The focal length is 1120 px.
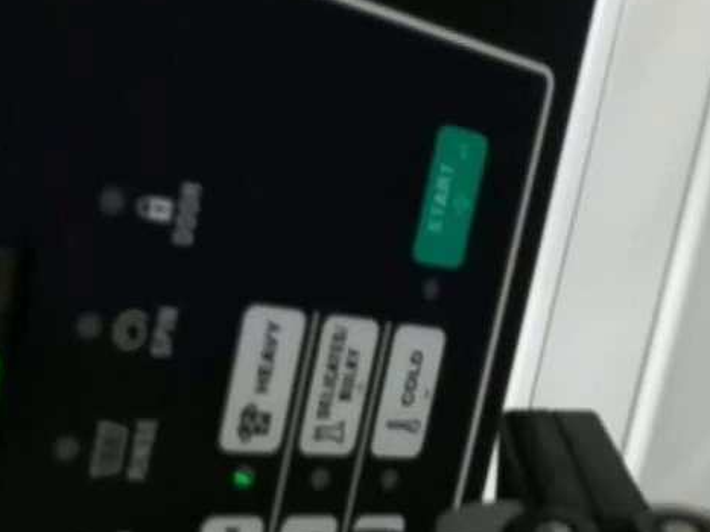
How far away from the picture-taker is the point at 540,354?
0.693 feet

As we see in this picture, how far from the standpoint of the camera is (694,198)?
236mm

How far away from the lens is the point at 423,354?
0.19 metres

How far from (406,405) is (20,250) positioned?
0.245 feet

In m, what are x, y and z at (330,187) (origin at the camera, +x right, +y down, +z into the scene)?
(-0.004, -0.012, 0.176)

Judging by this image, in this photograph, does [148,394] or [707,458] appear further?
[707,458]

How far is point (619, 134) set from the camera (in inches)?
8.47

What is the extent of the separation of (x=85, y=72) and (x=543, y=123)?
87 mm

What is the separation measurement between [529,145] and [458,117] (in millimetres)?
18

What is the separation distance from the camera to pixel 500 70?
19.3 cm

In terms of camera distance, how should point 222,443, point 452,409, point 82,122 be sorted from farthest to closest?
point 452,409 > point 222,443 > point 82,122

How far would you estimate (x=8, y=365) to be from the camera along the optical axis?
0.15m

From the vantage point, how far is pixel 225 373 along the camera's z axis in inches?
6.66

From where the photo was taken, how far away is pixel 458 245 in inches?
7.62

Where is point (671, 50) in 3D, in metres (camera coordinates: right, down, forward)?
(0.061, -0.041, 0.221)

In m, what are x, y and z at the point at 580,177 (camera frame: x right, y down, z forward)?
(0.042, -0.016, 0.210)

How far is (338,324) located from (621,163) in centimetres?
7.1

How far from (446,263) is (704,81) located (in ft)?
0.25

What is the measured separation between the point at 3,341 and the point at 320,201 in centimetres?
5.3

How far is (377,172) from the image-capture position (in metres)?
0.18

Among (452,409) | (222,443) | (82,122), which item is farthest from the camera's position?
(452,409)

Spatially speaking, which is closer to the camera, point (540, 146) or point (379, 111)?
point (379, 111)

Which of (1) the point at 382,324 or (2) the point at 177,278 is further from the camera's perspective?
(1) the point at 382,324
